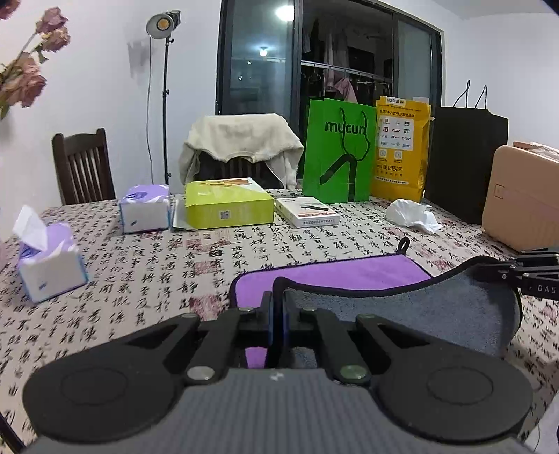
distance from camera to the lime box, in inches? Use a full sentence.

Along the camera's viewing axis, the lime box is 19.4 in out.

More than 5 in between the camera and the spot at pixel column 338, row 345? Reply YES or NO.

NO.

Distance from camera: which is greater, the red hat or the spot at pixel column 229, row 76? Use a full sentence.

I don't see any red hat in this image.

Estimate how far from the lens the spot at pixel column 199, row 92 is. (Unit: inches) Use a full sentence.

The spot at pixel column 199, row 92 is at a depth of 66.0 in.

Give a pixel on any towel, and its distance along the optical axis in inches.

column 335, row 272, 14.2 in

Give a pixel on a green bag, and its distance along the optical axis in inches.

column 337, row 154, 25.5 in

